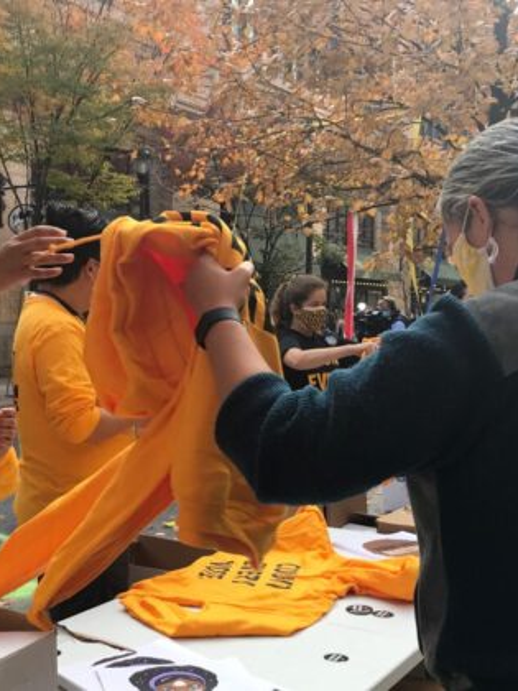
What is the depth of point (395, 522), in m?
3.312
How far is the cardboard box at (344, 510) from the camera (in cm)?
368.8
